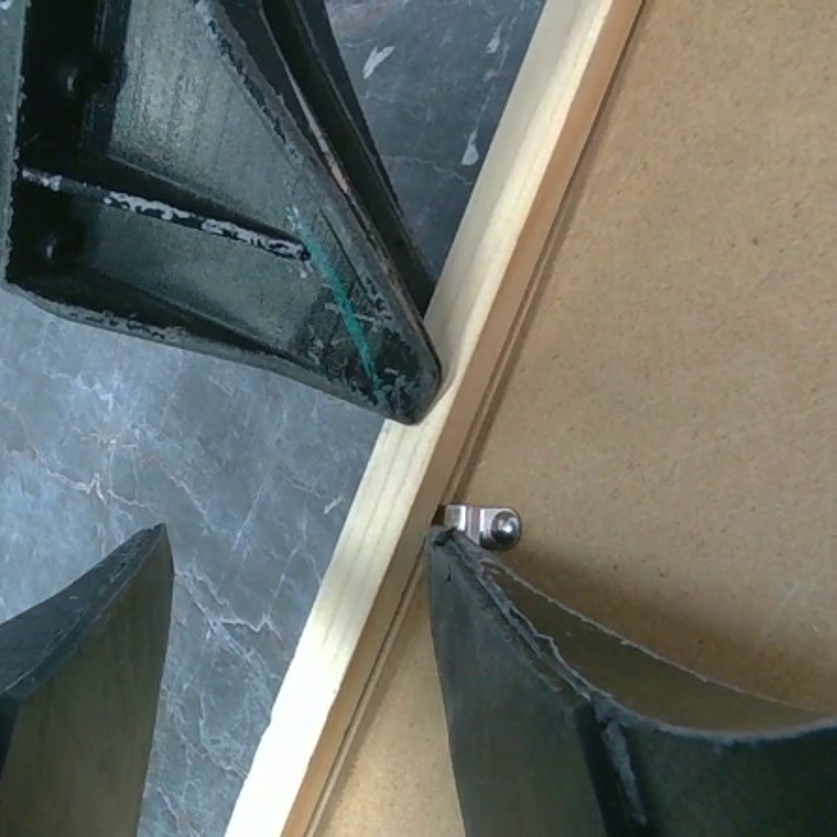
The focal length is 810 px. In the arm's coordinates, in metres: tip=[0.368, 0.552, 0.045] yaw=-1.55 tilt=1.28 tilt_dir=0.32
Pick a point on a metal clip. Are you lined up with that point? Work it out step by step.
Metal clip: pixel (490, 524)
Going straight down, the gripper lands at: (355, 552)
Gap right in the picture ≈ 0.028 m
Gap up in the picture ≈ 0.002 m
Picture right, in the arm's axes = (cos(yaw), sin(yaw)) = (cos(-1.55), sin(-1.55)) = (0.021, -1.000)
Picture up, in the arm's axes = (-sin(yaw), cos(yaw)) = (1.000, 0.021)
Move = gap right × picture right + gap up × picture up = 0.028 × (0.021, -1.000) + 0.002 × (1.000, 0.021) = (0.003, -0.028) m
Goal = tip + move = (0.368, 0.552) + (0.003, -0.028) = (0.371, 0.524) m
Length of the move = √(0.003² + (-0.028)²) = 0.028 m
Lined up (within 0.02 m)? 0.028 ≥ 0.02, so no
